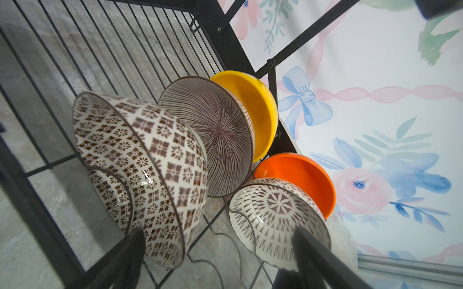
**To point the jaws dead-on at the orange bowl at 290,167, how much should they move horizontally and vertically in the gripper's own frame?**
10.7 cm right, 4.6 cm down.

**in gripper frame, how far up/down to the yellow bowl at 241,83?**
6.4 cm up.

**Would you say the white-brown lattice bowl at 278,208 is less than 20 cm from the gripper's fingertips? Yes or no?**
Yes.

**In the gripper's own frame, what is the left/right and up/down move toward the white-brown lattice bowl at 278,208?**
8.6 cm right, 9.0 cm down.

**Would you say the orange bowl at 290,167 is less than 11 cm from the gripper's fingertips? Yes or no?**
No.

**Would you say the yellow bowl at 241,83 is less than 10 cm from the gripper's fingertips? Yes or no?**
No.

